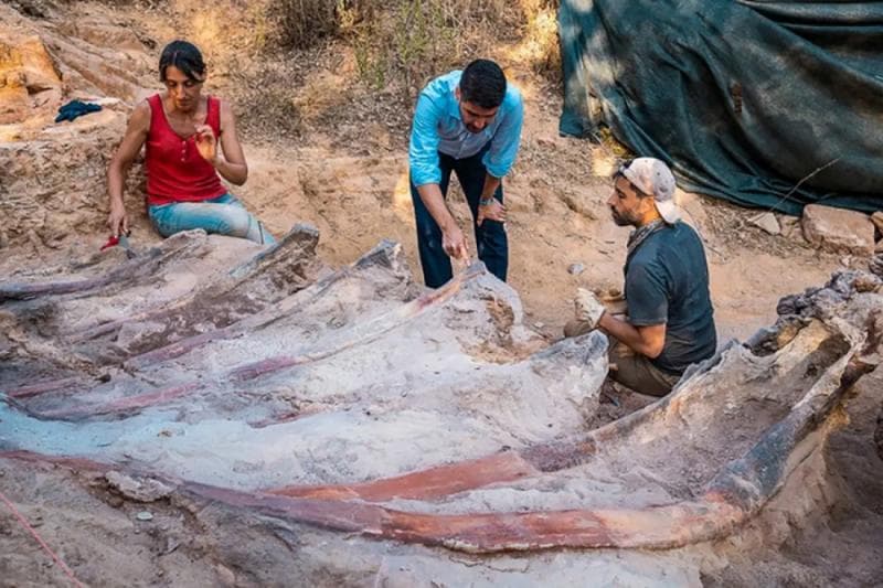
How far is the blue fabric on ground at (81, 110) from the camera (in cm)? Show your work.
Endpoints: (54, 120), (99, 104)
Actual size ~ 22.9 cm
Size in the image = sqrt((99 - 54)**2 + (120 - 104)**2) = 48 px
Focal length ~ 840 px
Depth = focal length * actual size / size in the image = 840 * 22.9 / 48 = 400.8 cm
